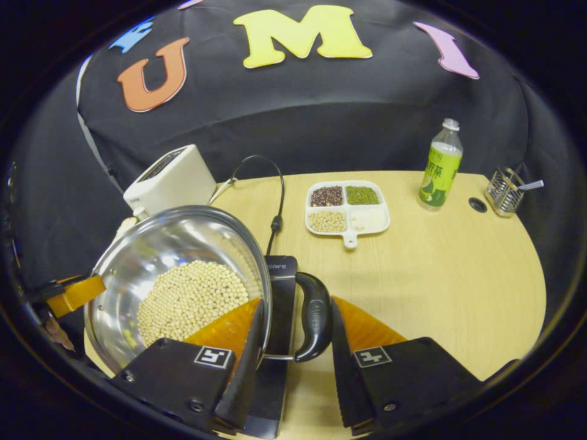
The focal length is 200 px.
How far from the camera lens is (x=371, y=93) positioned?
15.80 inches

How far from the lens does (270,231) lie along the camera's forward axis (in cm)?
37.2

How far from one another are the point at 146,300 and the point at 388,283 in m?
0.347

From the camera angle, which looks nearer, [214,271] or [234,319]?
[234,319]

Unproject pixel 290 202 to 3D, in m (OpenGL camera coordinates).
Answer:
(-0.006, 0.044, -0.431)

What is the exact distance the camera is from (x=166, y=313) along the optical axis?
16.6cm

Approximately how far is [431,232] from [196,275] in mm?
397

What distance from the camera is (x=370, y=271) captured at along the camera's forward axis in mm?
281

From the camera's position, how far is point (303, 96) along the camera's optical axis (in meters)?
0.435

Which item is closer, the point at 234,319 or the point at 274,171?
the point at 234,319

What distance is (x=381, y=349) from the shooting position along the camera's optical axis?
0.203 feet

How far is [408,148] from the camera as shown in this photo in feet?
1.672

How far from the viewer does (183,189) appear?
0.360m

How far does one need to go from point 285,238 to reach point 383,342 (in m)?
0.296

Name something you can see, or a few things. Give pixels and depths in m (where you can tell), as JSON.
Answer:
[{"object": "white divided dish", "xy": [348, 211], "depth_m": 0.362}, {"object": "wooden table", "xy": [450, 275], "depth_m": 0.234}, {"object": "green-labelled bottle", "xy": [440, 165], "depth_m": 0.267}, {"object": "black power cord", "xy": [276, 224]}, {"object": "small wire rack", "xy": [505, 191]}]

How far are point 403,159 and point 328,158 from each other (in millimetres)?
253

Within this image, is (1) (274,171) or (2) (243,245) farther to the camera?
(1) (274,171)

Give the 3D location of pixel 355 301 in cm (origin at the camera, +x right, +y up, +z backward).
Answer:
(8.9, -13.2, -24.9)
